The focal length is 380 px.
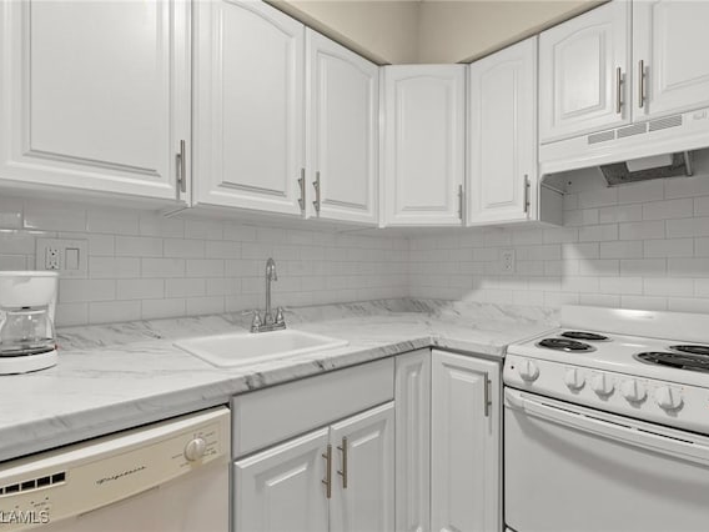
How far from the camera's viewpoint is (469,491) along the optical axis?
1.51m

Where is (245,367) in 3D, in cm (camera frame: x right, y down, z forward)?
(-31, 29, 108)

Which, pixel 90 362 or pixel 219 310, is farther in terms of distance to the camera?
pixel 219 310

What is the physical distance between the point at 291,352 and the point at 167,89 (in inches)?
36.9

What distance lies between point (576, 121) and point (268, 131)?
123cm

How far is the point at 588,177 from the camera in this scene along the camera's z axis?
5.61 ft

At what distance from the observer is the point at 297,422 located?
1.17 m

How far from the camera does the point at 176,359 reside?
1.19 metres

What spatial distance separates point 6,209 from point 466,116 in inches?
73.5

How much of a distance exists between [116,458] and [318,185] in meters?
1.18

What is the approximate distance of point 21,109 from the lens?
992mm

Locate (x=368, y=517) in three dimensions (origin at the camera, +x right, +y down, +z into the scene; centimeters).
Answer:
(5, 92, 139)

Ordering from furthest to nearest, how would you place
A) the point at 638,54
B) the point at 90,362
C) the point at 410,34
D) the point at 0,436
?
the point at 410,34
the point at 638,54
the point at 90,362
the point at 0,436

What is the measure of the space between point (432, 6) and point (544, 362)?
197 centimetres

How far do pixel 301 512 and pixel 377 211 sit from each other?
4.23ft

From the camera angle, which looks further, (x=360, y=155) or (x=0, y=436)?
(x=360, y=155)

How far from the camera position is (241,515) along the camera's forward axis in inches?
40.7

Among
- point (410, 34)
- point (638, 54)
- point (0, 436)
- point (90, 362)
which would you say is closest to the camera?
point (0, 436)

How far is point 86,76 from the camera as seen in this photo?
1089 millimetres

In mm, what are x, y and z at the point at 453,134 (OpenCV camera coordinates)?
(495, -655, 1879)

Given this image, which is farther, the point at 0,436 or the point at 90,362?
the point at 90,362

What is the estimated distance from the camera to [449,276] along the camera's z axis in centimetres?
229

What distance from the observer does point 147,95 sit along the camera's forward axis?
1194 millimetres
